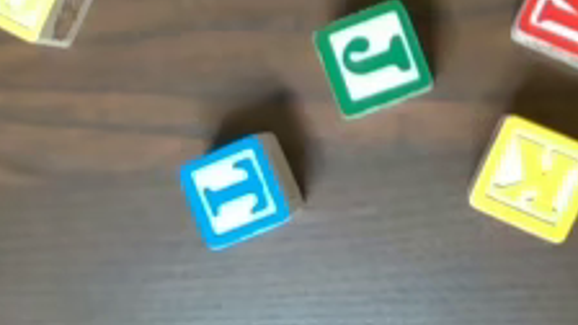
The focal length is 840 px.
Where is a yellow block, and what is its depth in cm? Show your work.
Pixel: (540, 166)
Endpoints: (514, 226), (555, 134)
Span in the image = √((555 − 514)² + (226 − 134)²) = 101 px
True span ≈ 3.0 cm
Distance from the camera = focal length × true span / span in the image = 840 × 3.0 / 101 = 25.0 cm
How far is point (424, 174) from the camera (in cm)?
28.9
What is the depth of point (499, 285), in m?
0.28
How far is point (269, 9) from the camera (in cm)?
30.3
